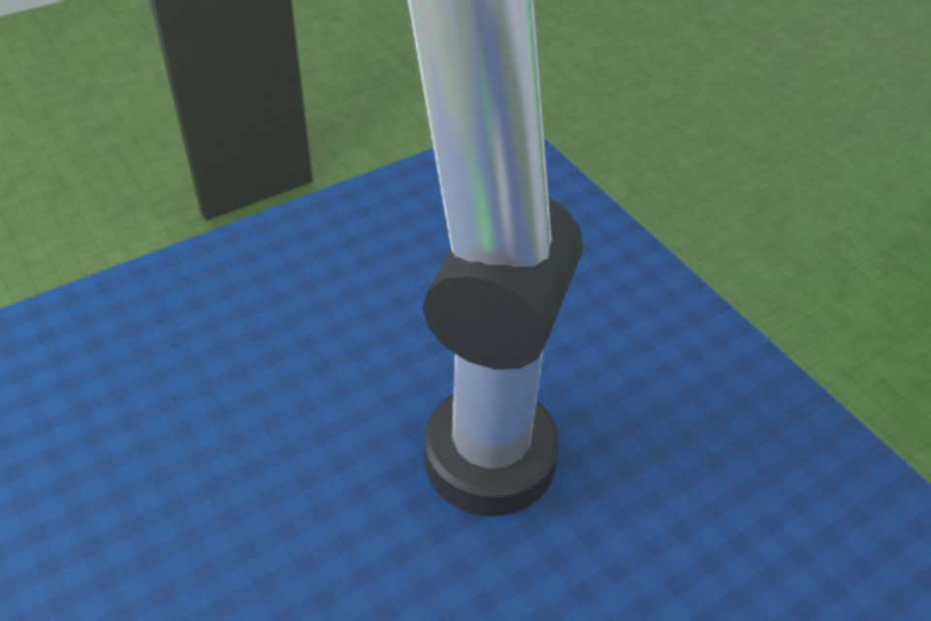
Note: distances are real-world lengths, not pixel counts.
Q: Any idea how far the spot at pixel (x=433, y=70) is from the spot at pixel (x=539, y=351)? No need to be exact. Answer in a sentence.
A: The distance is about 18 cm.
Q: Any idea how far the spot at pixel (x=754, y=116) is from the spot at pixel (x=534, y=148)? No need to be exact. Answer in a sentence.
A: The distance is about 230 cm.
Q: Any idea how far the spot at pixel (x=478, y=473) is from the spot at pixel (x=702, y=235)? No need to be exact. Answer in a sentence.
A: The distance is about 173 cm.
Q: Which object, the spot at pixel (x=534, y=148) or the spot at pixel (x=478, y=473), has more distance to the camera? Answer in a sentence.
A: I think the spot at pixel (x=478, y=473).
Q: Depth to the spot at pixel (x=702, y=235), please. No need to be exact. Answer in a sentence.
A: The depth is 227 cm.
